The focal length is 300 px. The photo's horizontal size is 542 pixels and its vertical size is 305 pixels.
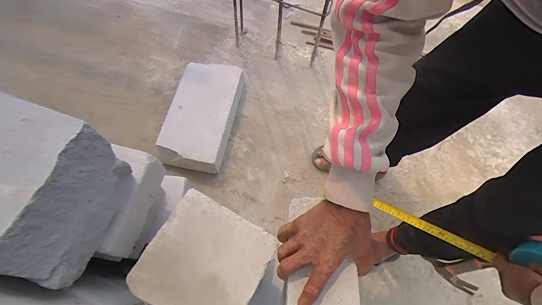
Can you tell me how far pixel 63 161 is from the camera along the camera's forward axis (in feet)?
1.216

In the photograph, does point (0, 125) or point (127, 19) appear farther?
point (127, 19)

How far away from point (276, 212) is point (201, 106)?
413mm

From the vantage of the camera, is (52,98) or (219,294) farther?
(52,98)

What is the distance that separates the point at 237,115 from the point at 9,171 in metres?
0.759

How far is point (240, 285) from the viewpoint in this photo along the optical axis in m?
0.502

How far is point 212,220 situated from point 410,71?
39.1cm

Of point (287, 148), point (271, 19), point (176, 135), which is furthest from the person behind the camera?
point (271, 19)

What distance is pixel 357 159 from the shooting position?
0.356 m

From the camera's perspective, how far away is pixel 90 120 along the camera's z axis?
93.6 cm

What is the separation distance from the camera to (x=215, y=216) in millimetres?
534

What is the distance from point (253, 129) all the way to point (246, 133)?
2.8 cm

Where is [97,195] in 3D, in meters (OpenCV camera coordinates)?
(-0.264, 0.066, 0.449)

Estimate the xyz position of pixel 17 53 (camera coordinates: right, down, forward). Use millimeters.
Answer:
(-846, -331, 989)

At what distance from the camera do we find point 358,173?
0.370m

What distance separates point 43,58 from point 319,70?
98.5 cm

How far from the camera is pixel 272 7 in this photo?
52.40 inches

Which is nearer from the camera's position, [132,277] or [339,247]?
[339,247]

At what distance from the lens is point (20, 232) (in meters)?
0.343

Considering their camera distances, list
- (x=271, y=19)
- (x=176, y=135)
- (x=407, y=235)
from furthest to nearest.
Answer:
1. (x=271, y=19)
2. (x=176, y=135)
3. (x=407, y=235)

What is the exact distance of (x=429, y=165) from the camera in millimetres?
1057

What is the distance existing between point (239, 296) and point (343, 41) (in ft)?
1.402

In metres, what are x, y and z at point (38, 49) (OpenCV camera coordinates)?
(-0.789, -0.351, 1.003)
